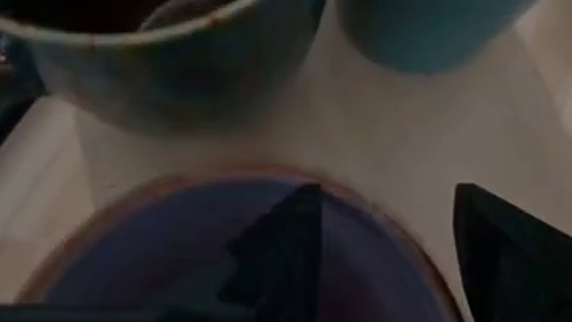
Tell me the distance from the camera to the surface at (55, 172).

36.1 cm.

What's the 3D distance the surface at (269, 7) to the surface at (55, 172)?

29.2 cm.

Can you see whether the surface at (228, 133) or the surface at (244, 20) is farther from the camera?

The surface at (228, 133).

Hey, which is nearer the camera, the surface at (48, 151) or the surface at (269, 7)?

The surface at (269, 7).

